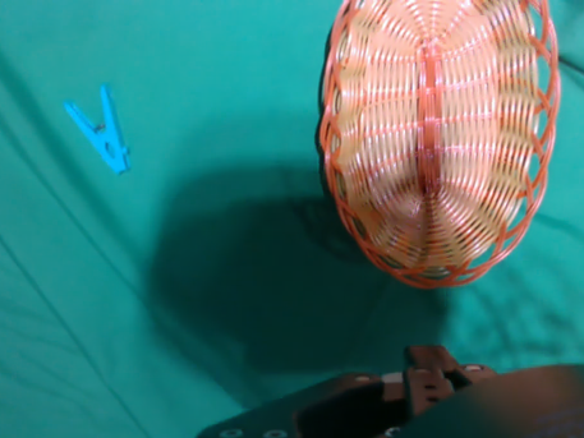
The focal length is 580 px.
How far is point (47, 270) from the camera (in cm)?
41.1
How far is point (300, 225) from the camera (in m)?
0.415
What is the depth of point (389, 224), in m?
0.402
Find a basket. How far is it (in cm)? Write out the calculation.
Position in the image: (438, 133)
Edges: (321, 144), (552, 144)
Span in the image = 552 − 321 = 231 px
Physical span ≈ 15.0 cm
Distance = focal length × physical span / span in the image = 580 × 15.0 / 231 = 37.7 cm
